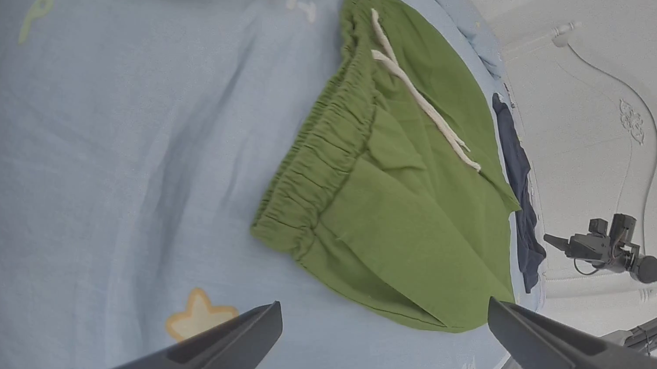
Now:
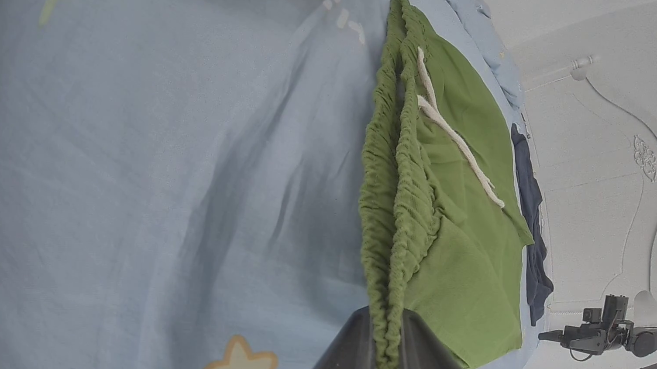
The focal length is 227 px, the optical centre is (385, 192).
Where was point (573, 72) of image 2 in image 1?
[555, 39]
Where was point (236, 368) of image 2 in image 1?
[197, 320]
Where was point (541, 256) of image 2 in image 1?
[532, 223]
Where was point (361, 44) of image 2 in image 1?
[311, 19]
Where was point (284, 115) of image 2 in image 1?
[234, 89]
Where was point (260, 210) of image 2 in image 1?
[214, 173]
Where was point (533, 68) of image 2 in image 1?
[514, 38]
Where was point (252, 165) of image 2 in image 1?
[205, 134]
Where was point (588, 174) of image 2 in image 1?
[575, 140]
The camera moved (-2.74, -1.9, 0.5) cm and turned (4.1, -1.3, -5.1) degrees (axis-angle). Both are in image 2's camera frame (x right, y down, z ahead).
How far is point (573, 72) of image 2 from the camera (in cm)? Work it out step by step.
Match in image 1: (555, 39)
Lens distortion: too large to triangulate
Depth ≈ 98.3 cm
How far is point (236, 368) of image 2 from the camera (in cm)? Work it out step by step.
Match in image 1: (197, 320)
Lens distortion: too large to triangulate
Depth ≈ 7.2 cm
